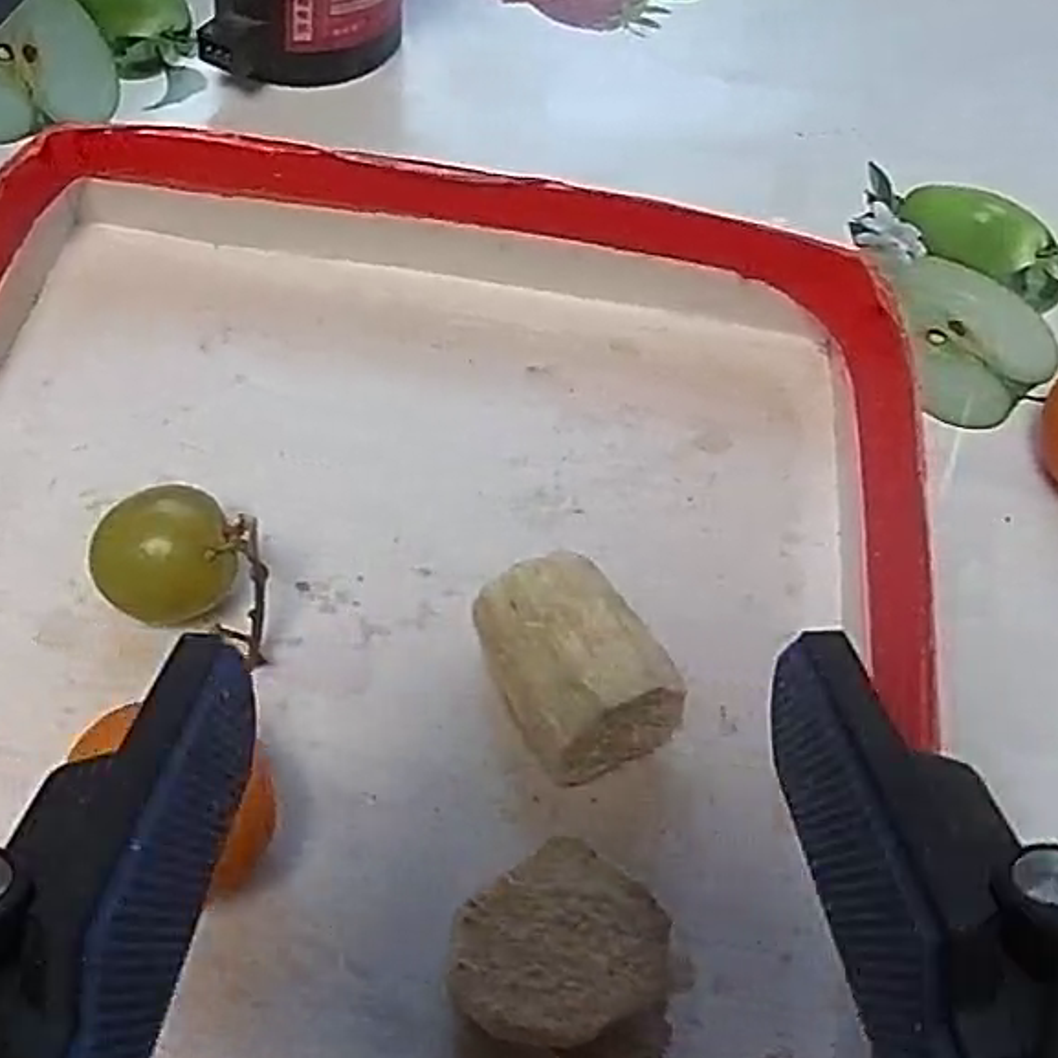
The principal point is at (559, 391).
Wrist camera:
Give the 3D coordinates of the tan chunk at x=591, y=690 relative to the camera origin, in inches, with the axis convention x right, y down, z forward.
[0.5, 2.1, 7.2]
